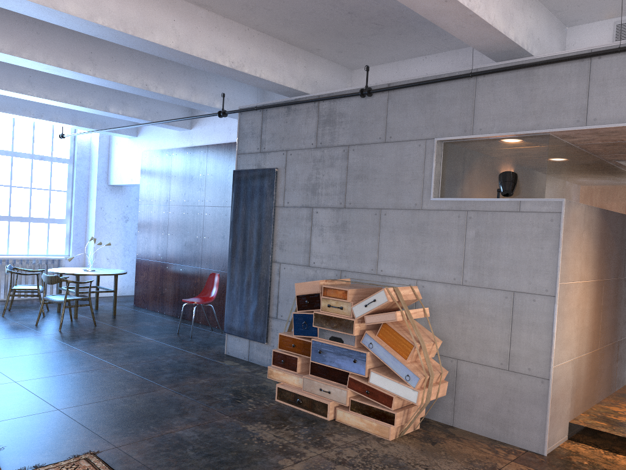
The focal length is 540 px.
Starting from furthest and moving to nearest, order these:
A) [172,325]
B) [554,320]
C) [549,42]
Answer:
[172,325]
[549,42]
[554,320]

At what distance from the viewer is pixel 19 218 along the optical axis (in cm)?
1121

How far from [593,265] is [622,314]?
4.37 ft

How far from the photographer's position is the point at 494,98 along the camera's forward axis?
16.0 ft

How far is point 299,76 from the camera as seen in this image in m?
6.64

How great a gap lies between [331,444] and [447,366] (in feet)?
4.53

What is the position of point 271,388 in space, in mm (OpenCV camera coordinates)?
(-710, 1555, 5931)

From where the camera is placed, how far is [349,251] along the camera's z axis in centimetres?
597

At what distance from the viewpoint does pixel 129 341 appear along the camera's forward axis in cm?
780

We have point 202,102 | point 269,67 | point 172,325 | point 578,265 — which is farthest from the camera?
point 172,325

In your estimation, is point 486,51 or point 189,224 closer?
point 486,51

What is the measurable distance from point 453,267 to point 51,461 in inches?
143

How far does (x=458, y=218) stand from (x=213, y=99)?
4476mm

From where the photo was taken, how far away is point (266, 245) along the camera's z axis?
6842mm

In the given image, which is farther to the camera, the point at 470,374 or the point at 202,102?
the point at 202,102

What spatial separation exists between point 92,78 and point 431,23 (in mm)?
4132

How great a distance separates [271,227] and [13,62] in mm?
3485

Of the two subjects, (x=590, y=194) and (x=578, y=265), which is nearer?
(x=578, y=265)

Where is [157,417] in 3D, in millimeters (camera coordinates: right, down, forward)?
(-1599, 1529, 4851)

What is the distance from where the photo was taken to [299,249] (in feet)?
21.3

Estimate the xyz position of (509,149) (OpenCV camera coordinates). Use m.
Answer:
(1.57, -0.88, 4.89)

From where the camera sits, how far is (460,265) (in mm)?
5080

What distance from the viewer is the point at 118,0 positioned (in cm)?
491
